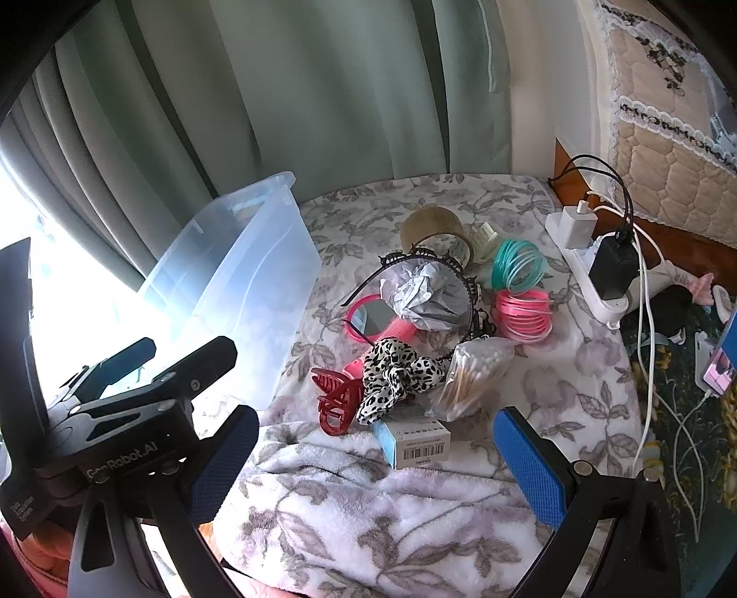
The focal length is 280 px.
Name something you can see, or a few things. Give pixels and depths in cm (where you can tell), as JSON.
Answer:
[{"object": "phone", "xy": [719, 368]}, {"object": "white power strip", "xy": [609, 310], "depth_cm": 24.1}]

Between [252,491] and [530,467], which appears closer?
[530,467]

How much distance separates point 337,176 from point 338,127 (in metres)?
0.123

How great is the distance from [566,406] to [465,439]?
0.109 metres

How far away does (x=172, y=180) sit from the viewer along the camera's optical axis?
0.392 meters

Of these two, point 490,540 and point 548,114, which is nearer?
point 490,540

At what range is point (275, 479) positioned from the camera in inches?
8.21

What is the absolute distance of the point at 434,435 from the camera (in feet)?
0.652

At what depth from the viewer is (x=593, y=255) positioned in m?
0.260

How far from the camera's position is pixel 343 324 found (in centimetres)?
36.7

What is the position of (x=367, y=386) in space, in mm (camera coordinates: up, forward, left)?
(-57, 246, 5)

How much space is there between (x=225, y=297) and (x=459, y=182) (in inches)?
18.63

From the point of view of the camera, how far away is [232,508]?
200mm

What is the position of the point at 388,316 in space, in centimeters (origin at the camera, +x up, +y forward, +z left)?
(0.7, 35.4, -1.9)

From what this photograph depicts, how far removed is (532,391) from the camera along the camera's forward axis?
9.68 inches

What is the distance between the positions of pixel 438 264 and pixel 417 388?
130mm

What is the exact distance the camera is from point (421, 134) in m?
0.426

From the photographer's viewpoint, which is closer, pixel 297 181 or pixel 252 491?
pixel 252 491
